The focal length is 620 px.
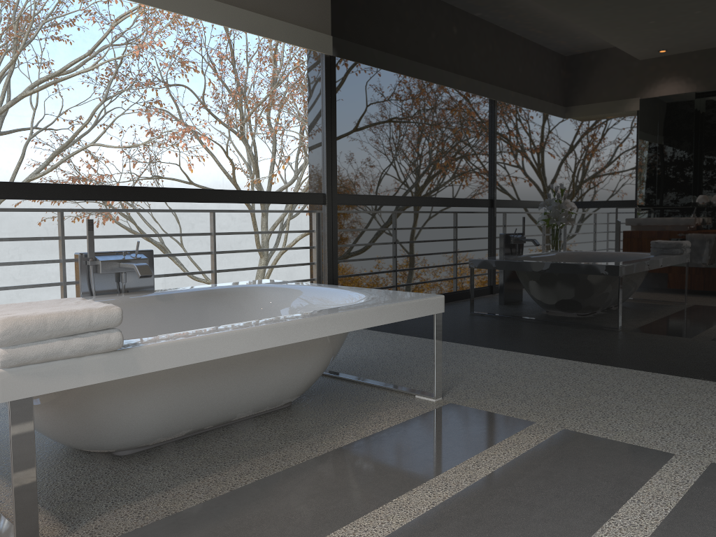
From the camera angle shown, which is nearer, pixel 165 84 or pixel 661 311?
pixel 661 311

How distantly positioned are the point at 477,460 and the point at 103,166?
4.17 m

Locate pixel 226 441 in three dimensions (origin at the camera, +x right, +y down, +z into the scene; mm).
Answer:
(-519, 706, 2442)

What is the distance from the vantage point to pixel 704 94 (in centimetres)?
322

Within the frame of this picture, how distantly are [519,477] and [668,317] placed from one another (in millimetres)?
1801

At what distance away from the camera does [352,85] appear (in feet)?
15.9

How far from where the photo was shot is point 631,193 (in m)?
3.49

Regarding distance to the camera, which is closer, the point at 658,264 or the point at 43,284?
the point at 658,264

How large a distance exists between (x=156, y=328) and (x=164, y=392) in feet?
3.16

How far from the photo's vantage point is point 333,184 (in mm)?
5039

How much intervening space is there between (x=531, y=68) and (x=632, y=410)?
215cm

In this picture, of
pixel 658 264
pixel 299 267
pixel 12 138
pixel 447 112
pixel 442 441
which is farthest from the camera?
pixel 299 267

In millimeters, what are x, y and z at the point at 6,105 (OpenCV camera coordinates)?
(-7991, -3556, 14102)

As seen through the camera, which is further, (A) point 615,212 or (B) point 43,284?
(B) point 43,284

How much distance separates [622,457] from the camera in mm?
2245

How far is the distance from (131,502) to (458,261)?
285 centimetres

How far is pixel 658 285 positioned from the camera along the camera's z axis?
3.42 metres

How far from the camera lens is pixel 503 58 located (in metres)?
3.97

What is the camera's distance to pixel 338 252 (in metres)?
5.05

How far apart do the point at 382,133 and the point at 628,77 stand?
1.80 meters

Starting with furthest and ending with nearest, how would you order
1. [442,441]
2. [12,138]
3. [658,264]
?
[12,138] → [658,264] → [442,441]

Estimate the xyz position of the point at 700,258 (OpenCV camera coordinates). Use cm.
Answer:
(181, -2, 327)

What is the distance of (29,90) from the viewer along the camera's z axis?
47.6ft
